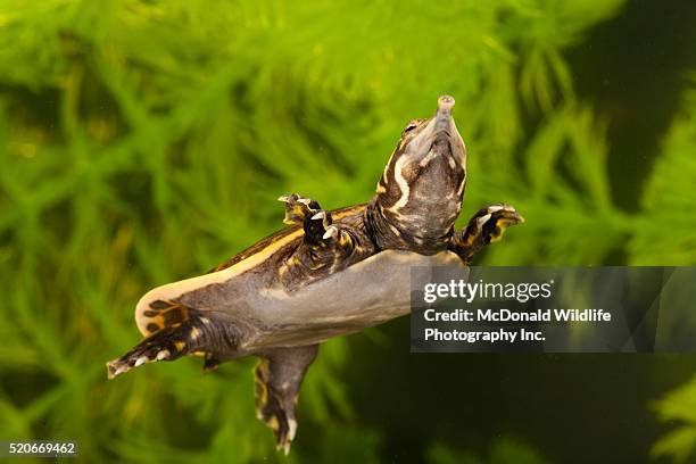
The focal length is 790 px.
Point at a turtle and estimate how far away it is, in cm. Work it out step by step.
Location: (322, 273)
Edge pixels: (110, 375), (465, 181)
Span in the image = √((465 - 110)² + (375 - 181)²) = 405 px
Actual span ≈ 5.0 cm
Depth = focal length × actual span / span in the image = 790 × 5.0 / 405 = 9.8 cm
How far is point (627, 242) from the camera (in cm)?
11.5
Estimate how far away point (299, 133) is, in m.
0.115
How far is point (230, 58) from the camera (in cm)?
11.4
